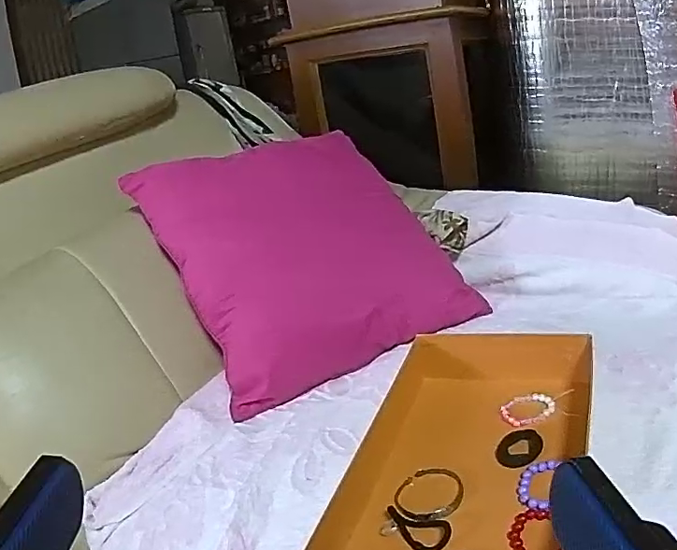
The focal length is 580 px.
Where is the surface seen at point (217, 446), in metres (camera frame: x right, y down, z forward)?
(-0.136, 0.195, 0.619)

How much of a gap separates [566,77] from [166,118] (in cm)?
87.8

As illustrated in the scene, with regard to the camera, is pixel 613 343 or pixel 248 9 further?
pixel 248 9

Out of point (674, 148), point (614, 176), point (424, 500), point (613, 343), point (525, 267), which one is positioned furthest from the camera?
point (614, 176)

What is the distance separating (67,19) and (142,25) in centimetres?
71.1

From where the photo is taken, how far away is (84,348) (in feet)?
2.099

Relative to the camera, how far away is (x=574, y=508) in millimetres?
99

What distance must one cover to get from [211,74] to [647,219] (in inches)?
180.41

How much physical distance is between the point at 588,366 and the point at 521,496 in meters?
0.157

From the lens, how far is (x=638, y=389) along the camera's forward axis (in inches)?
22.21

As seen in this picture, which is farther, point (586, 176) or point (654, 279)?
point (586, 176)

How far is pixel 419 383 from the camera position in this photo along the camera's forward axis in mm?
639

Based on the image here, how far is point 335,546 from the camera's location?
43.8 cm

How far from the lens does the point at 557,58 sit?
1.183m

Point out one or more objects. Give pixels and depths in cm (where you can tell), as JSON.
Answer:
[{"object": "pink cushion", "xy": [304, 257], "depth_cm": 71.8}, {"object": "red bead bracelet", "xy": [533, 542]}, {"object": "metal bangle", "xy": [430, 490]}, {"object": "pink bead bracelet", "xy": [528, 408]}, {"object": "silver foil panel", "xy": [594, 51], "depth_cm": 113.2}, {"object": "purple bead bracelet", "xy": [535, 486]}]

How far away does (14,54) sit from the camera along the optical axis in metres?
3.769

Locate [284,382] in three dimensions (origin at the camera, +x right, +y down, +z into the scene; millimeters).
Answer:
(-63, 127, 669)

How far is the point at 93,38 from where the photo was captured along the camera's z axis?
4136 millimetres
